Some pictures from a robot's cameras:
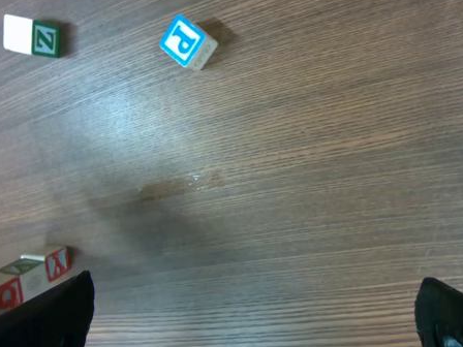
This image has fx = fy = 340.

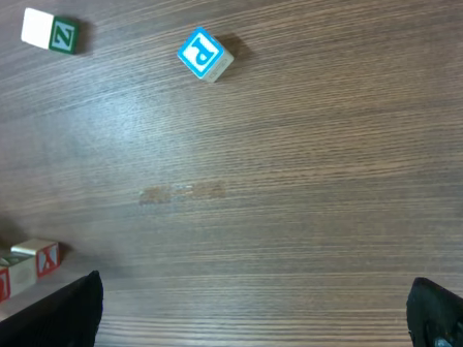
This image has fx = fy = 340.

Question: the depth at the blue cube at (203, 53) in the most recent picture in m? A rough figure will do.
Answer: 0.27

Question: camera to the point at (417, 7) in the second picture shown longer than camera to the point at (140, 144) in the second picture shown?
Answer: no

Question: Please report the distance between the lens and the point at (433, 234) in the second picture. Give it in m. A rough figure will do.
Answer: 0.26

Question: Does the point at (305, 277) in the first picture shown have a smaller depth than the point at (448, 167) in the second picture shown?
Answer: no

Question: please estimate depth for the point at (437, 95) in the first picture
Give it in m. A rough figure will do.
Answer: 0.24

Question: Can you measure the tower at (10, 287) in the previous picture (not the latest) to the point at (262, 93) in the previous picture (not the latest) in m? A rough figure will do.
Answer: 0.28

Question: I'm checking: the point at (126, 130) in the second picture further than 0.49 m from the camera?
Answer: no

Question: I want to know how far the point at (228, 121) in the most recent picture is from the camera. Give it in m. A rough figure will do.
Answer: 0.30

